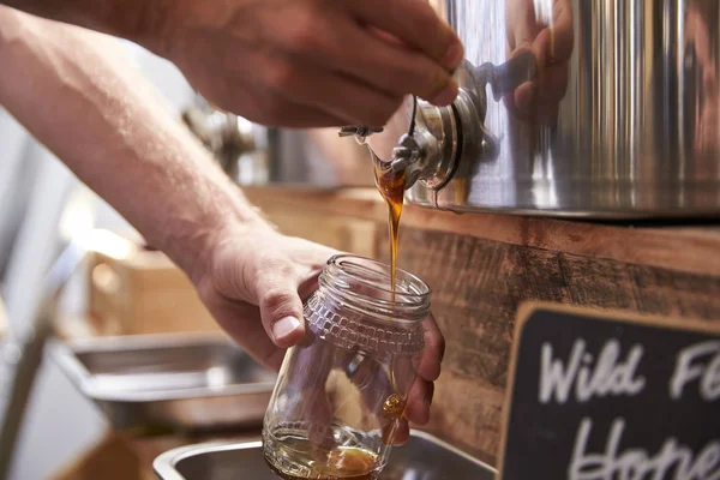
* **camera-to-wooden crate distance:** 5.6 ft
